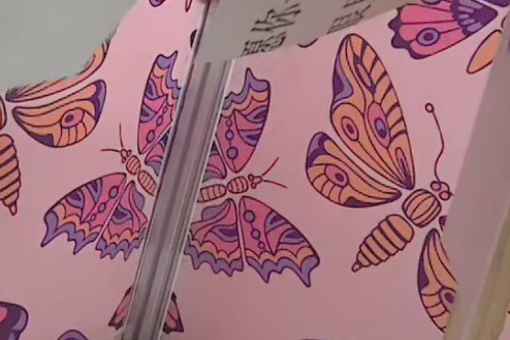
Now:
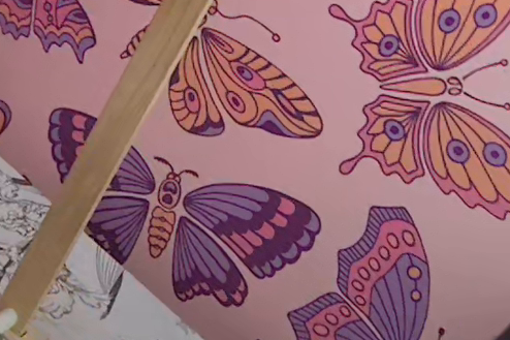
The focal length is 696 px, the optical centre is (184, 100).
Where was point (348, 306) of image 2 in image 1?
out of view
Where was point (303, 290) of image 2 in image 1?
out of view
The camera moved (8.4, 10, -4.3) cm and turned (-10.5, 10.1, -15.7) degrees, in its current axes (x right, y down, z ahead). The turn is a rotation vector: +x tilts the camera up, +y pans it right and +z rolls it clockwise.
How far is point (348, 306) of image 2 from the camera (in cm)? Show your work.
Same point in image 1: out of view, so can't triangulate
Depth ≈ 71.3 cm
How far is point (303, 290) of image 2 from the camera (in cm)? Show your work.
Same point in image 1: out of view, so can't triangulate
Depth ≈ 72.9 cm
